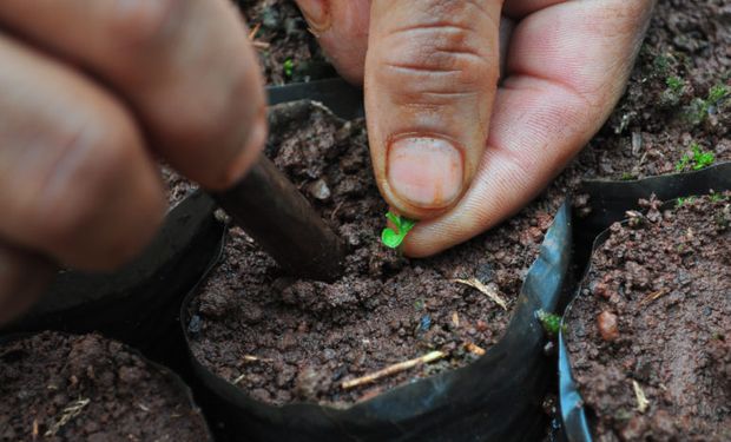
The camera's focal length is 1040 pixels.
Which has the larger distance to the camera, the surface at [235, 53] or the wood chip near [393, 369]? the wood chip near [393, 369]
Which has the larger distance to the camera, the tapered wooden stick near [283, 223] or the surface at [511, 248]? the surface at [511, 248]
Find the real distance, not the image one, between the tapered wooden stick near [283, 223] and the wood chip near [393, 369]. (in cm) 4.1 cm
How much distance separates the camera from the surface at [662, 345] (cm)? 23.5 cm
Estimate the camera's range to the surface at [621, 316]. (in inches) 9.4 in
